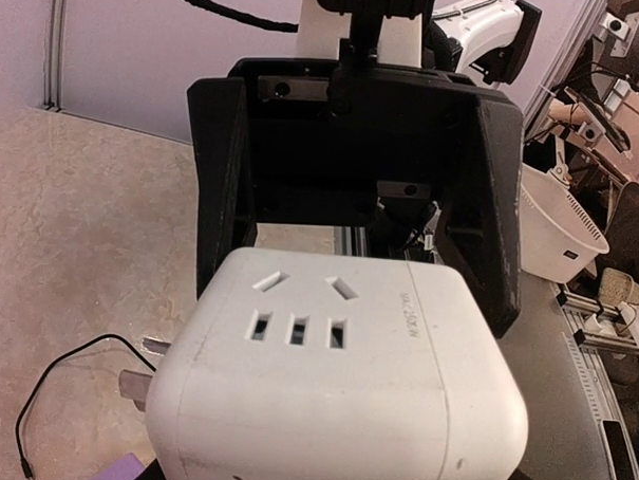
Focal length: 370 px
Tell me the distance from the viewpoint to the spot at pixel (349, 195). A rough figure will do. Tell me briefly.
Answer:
Maybe 151 mm.
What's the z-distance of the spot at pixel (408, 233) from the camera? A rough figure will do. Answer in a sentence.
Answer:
The depth is 643 mm.
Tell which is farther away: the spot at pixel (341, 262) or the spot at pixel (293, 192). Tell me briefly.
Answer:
Looks like the spot at pixel (293, 192).
